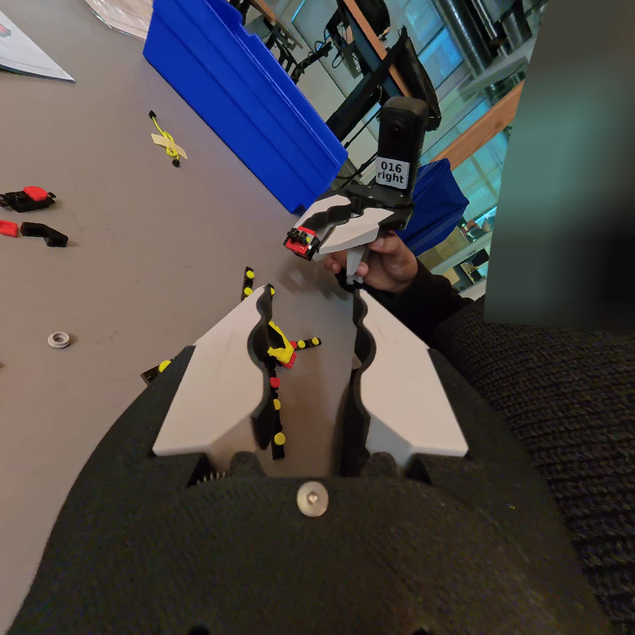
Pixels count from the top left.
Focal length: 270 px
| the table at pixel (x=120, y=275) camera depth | 17.2 centimetres |
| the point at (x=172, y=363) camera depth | 8.6 centimetres |
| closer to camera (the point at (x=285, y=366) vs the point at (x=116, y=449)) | the point at (x=116, y=449) |
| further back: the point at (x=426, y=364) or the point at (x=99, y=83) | the point at (x=99, y=83) |
